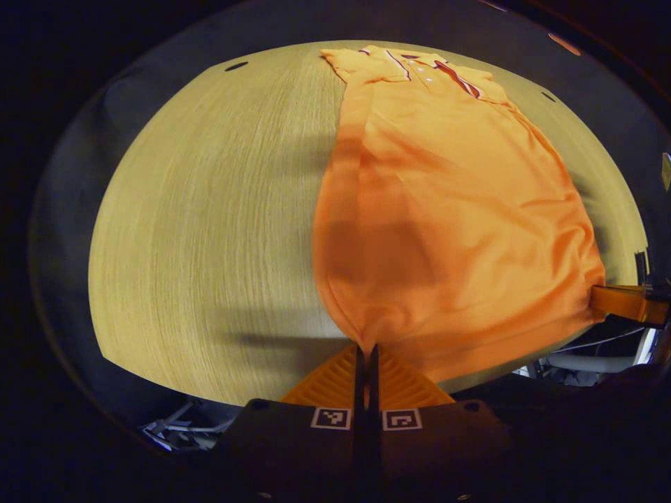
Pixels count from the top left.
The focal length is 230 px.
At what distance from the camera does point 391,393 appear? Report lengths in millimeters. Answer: 82mm.
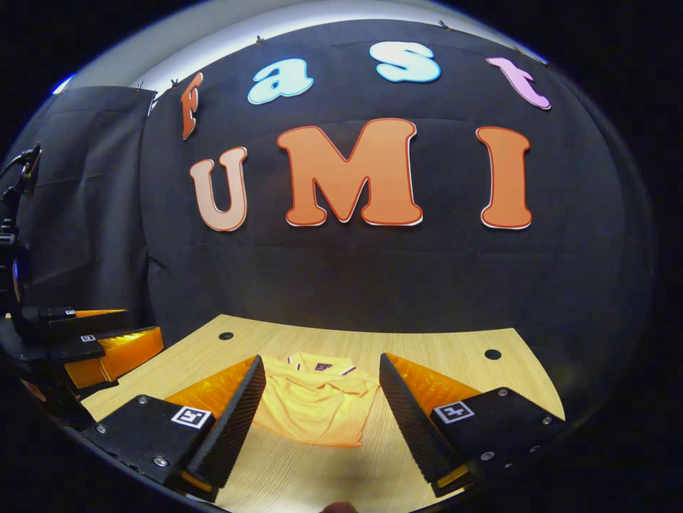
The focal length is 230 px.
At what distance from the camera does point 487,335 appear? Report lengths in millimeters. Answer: 570mm.
